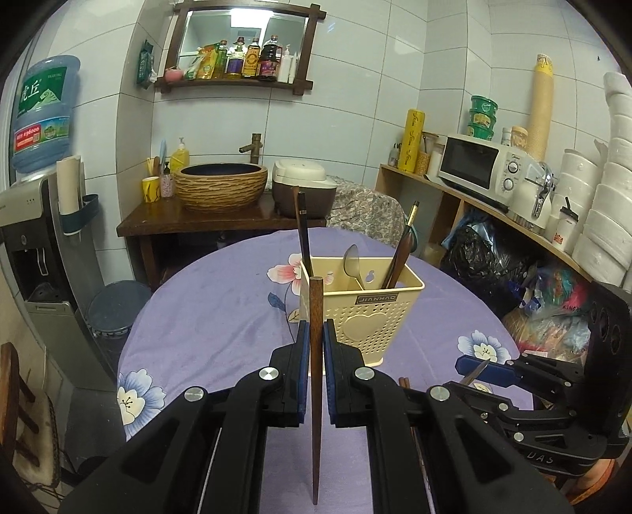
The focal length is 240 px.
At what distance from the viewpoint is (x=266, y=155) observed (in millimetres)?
1110

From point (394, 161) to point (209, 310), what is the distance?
129.5 cm

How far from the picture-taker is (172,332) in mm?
327

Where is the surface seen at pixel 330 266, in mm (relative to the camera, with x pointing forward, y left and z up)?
(301, -17, -1)

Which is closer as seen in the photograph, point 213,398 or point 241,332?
point 213,398

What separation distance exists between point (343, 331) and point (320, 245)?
39.0cm

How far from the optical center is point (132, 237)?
746 millimetres

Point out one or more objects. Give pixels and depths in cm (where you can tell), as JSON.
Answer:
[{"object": "brown chopstick", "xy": [316, 392]}, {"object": "cream utensil caddy", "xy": [365, 316], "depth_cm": 26.8}, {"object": "wooden sink counter", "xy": [205, 216], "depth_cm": 77.2}, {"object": "round table", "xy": [221, 312], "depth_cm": 39.0}]

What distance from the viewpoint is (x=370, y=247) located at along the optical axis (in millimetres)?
676

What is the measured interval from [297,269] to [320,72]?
1.076 metres

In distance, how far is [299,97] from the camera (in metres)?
1.001

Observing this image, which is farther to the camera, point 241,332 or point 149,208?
point 149,208

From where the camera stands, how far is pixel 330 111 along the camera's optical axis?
42.66 inches

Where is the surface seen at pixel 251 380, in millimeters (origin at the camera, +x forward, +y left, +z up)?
(73, 22, -38)

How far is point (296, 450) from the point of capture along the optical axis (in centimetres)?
21.6

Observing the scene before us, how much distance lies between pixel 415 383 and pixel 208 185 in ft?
2.570

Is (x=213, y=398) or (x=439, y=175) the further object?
(x=439, y=175)

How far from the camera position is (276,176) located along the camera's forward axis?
0.783 m
